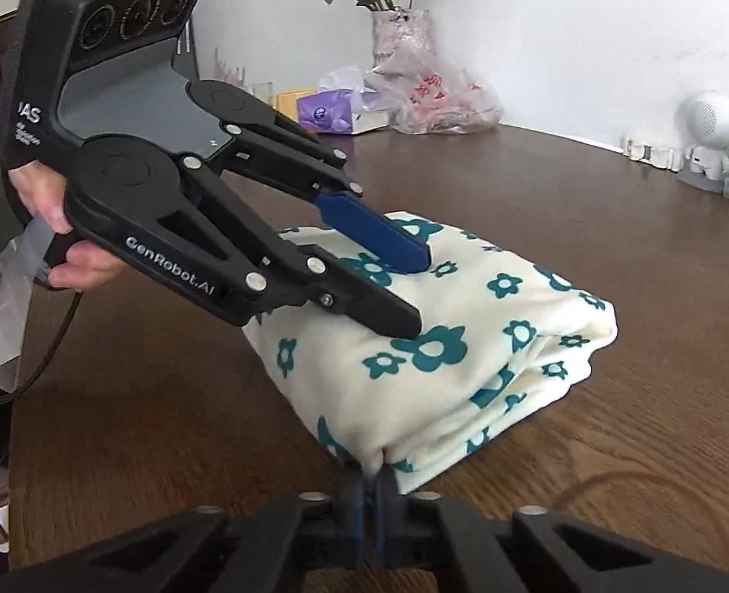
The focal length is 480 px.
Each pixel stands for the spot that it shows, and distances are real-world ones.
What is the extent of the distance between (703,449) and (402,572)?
0.140m

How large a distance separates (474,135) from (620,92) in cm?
25.6

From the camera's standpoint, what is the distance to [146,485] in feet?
0.586

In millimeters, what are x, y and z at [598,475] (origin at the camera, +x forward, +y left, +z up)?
(164, -91, -67)

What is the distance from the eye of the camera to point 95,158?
0.151 metres

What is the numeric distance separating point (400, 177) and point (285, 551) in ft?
1.681

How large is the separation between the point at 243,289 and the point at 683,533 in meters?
0.176

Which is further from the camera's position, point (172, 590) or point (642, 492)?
point (642, 492)

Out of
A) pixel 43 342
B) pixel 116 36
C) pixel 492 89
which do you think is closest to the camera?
pixel 116 36

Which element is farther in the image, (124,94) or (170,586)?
(124,94)

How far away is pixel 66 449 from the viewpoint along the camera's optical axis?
200mm

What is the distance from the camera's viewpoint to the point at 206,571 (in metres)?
0.068

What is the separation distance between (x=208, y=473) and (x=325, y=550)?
11.3 centimetres

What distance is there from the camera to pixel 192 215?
0.155 m

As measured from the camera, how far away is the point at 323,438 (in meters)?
0.168

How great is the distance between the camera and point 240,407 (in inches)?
8.65

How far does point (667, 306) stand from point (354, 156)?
48.3cm

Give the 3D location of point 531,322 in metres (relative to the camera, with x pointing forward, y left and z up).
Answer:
(0.176, -0.063, -0.009)

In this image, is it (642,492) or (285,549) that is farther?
(642,492)

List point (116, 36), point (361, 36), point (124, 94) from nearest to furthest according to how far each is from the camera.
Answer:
point (116, 36) < point (124, 94) < point (361, 36)

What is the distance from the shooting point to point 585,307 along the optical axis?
0.186 metres

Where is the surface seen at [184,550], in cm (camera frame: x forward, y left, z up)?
(6.7, 3.0, -4.0)

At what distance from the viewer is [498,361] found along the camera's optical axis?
6.56 inches
